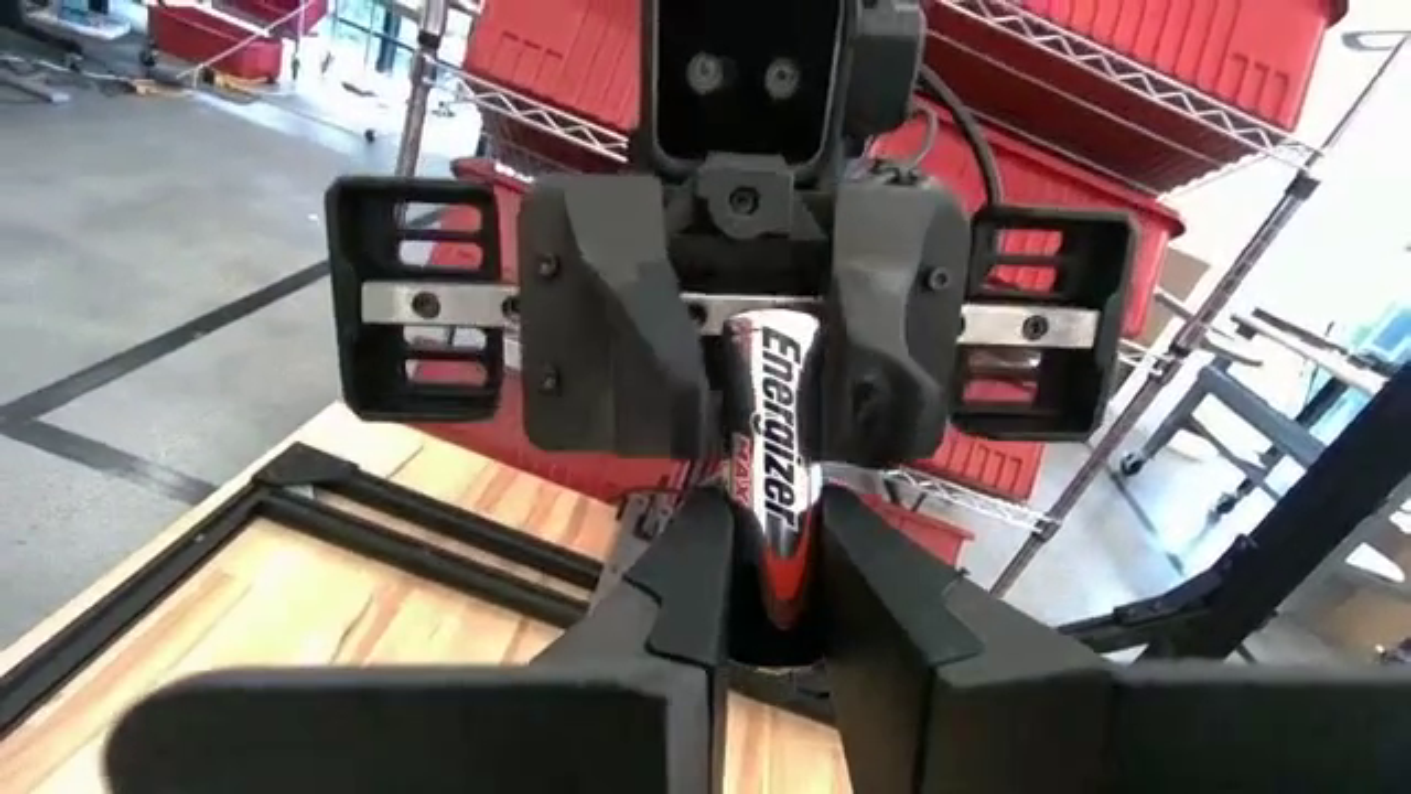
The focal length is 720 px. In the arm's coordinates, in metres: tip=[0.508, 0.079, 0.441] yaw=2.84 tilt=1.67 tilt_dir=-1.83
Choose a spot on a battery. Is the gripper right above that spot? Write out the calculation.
Battery: at (772, 451)
Where the gripper would land: (777, 526)
Gap right in the image ≈ -0.006 m
Gap up in the image ≈ -0.007 m (measured parallel to the ground, though from here the point appears above the landing spot)
Image right, in the arm's axes = (cos(yaw), sin(yaw)) = (cos(2.84), sin(2.84)) = (-0.955, 0.297)
Image up, in the arm's axes = (-sin(yaw), cos(yaw)) = (-0.297, -0.955)
Move = gap right * image right + gap up * image up = -0.006 * (-0.955, 0.297) + (-0.007) * (-0.297, -0.955) = (0.008, 0.005) m
Goal = tip + move = (0.508, 0.079) + (0.008, 0.005) = (0.516, 0.084) m
Length of the move = sqrt(0.008^2 + 0.005^2) = 0.009 m
Lined up (within 0.02 m)? 0.009 < 0.02, so yes
